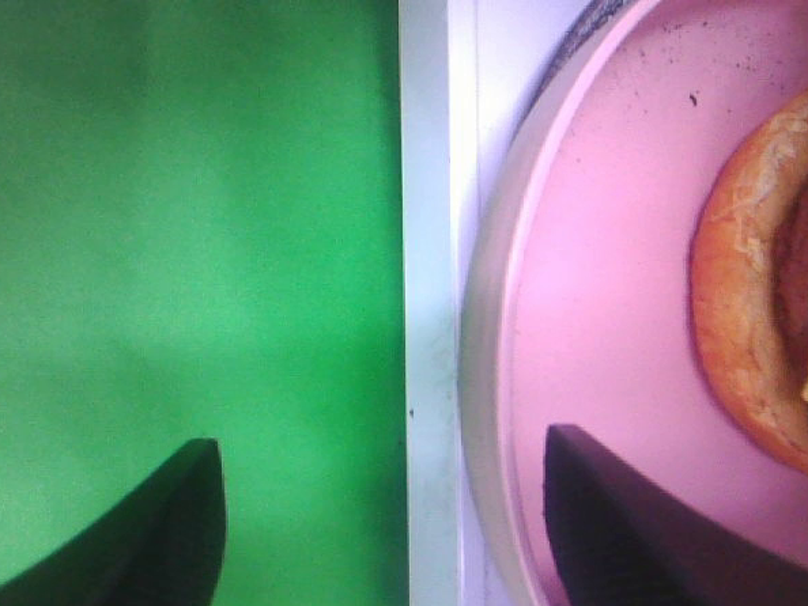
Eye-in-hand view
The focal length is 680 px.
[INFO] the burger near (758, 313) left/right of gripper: right
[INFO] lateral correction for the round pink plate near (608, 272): right
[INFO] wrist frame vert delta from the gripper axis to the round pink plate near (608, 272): up by 1.1 centimeters
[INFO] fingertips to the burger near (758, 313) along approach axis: 6.6 centimeters
